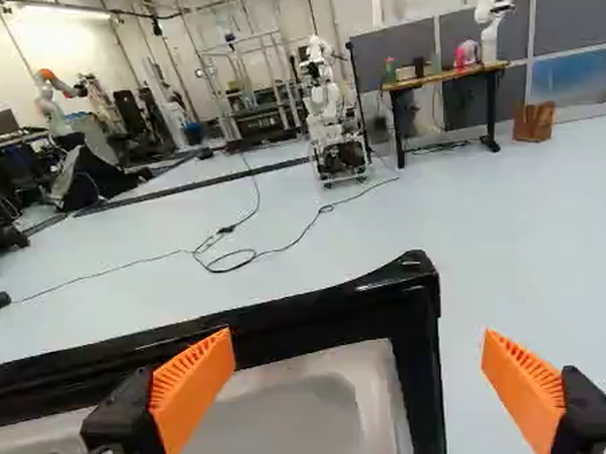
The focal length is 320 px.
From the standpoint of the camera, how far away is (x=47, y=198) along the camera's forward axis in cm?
508.8

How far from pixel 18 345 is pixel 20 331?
0.21 m

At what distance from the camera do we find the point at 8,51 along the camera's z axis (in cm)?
646.4

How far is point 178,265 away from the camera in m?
2.37

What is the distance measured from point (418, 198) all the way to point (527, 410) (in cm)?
238.5

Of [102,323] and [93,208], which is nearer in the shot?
[102,323]

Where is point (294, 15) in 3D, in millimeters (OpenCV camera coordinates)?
(-100, -4211, 7070)

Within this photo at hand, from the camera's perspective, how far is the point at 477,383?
2.921 feet

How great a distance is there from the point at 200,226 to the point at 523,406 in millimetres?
3012

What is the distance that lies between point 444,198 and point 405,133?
1490 mm

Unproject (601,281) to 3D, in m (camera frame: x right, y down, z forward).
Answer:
(1.224, 0.215, 1.110)

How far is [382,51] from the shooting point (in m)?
3.20

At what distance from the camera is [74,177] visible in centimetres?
458.3

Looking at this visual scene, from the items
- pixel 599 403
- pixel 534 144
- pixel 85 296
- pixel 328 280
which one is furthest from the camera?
pixel 534 144

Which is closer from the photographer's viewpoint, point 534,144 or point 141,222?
point 534,144

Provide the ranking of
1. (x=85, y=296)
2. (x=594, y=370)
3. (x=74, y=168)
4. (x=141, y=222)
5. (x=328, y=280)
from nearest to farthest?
1. (x=594, y=370)
2. (x=328, y=280)
3. (x=85, y=296)
4. (x=141, y=222)
5. (x=74, y=168)

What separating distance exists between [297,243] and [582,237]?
5.356 ft

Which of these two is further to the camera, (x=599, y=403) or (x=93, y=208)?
(x=93, y=208)

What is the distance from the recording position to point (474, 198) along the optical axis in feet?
6.89

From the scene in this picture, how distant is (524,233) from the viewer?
1572 mm

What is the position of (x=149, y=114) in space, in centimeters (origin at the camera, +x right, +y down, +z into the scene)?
(-338.0, -247.8, 830.6)

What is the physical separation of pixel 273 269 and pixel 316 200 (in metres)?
1.06

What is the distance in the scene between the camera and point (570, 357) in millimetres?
867
